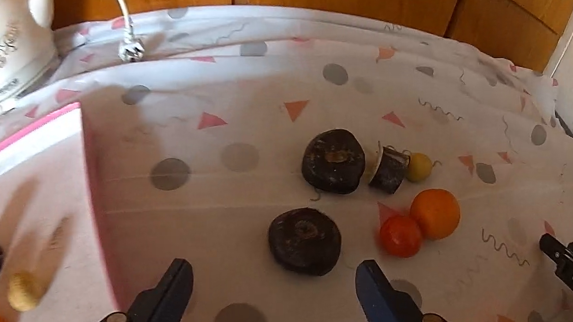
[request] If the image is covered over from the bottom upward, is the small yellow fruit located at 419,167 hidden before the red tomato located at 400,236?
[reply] no
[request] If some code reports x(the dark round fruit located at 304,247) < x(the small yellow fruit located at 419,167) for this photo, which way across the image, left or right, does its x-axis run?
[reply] right
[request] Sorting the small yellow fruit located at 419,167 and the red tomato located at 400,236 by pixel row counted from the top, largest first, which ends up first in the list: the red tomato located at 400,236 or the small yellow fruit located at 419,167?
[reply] the red tomato
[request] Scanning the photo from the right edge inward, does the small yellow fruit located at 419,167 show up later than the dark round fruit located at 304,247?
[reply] no
